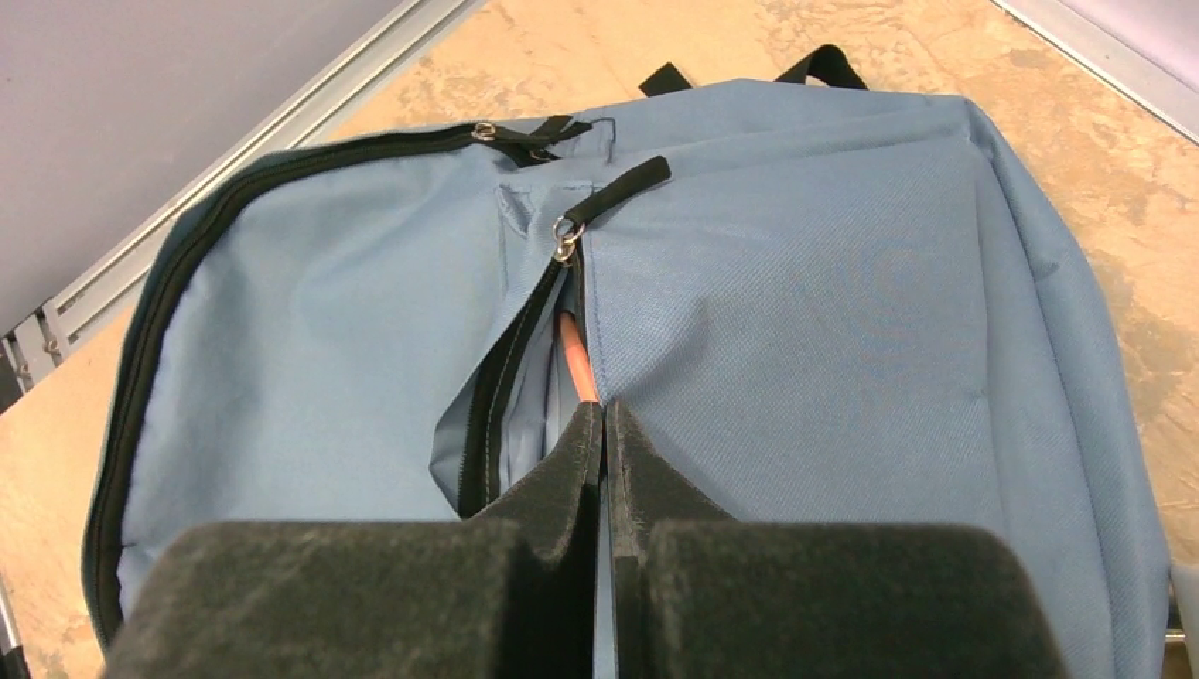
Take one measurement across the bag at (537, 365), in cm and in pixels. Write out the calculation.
True span ≈ 41.4 cm
Opposite edges: (123, 351), (1125, 386)
Apparent span = √((1125 - 123)² + (386 - 351)²) = 1003 px
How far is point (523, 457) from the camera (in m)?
0.26
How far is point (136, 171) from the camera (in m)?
0.46
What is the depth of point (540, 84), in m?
0.40
